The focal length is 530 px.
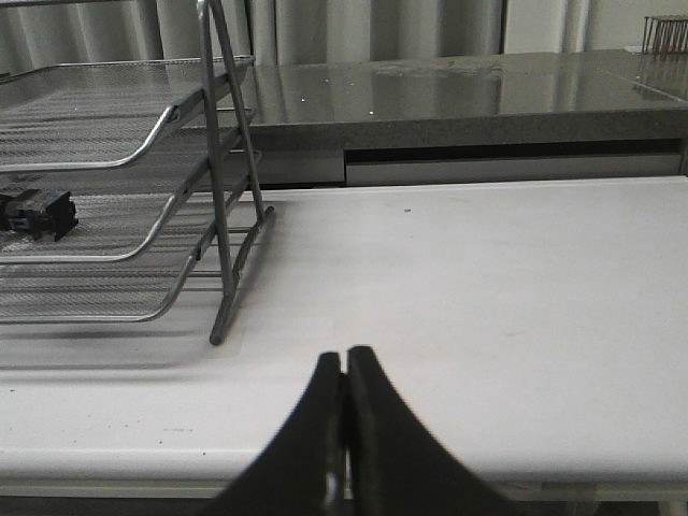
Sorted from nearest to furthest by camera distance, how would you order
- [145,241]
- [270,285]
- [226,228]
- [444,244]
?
[145,241], [226,228], [270,285], [444,244]

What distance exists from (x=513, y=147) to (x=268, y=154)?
0.337m

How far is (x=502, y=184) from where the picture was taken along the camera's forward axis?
733 millimetres

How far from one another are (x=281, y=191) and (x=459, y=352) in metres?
0.406

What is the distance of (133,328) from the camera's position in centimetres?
46.4

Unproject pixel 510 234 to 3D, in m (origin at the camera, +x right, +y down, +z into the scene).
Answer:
(0.190, -0.012, 0.595)

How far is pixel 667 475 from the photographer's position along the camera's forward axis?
31.9 cm

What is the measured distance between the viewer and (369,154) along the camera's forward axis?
28.91 inches

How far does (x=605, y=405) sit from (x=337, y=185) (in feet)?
1.545

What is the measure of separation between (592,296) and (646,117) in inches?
13.23

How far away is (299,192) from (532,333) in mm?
400

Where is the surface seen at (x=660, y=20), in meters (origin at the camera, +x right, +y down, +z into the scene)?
(0.713, -0.500, 1.187)

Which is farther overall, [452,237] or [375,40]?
[375,40]

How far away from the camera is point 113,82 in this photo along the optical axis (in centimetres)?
68.9

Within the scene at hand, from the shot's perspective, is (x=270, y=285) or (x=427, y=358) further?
(x=270, y=285)

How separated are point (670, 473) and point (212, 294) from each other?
38.5cm

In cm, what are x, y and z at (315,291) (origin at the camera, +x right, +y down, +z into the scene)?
(-2.4, 4.4, 50.7)

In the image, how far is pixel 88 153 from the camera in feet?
1.275

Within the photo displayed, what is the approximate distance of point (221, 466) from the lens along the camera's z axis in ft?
1.101

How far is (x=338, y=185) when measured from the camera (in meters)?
0.747

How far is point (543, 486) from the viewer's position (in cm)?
33.0

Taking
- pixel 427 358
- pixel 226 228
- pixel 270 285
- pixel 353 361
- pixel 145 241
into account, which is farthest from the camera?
pixel 270 285

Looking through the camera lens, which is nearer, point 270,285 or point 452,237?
point 270,285
